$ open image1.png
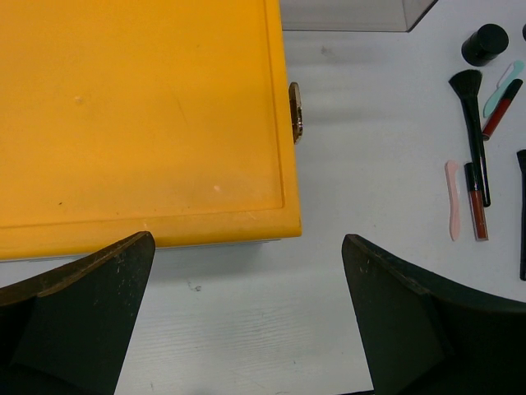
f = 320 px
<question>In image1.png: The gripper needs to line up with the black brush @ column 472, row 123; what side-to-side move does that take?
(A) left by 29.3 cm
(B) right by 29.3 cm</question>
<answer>(B)</answer>
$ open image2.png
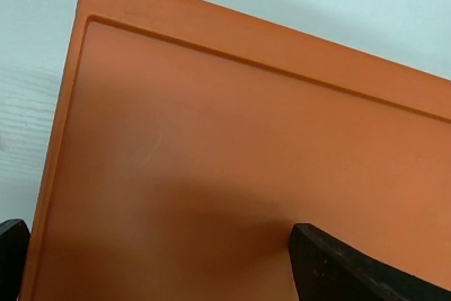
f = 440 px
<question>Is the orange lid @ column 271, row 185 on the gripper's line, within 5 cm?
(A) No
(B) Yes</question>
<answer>(B)</answer>
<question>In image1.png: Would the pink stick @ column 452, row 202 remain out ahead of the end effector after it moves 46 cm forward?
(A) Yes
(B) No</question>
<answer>(B)</answer>
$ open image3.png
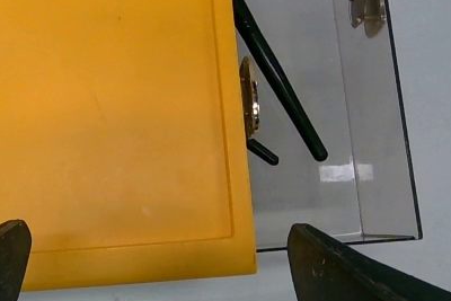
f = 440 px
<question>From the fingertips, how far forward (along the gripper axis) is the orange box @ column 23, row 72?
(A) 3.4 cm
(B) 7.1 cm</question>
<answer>(B)</answer>
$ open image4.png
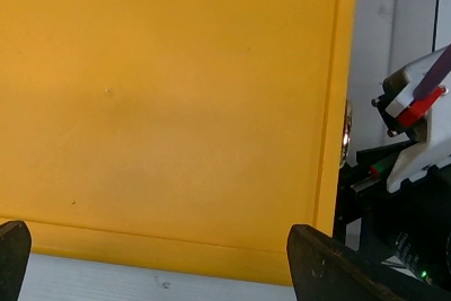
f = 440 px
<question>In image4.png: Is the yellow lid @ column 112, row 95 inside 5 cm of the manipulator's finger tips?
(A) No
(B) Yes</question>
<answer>(A)</answer>
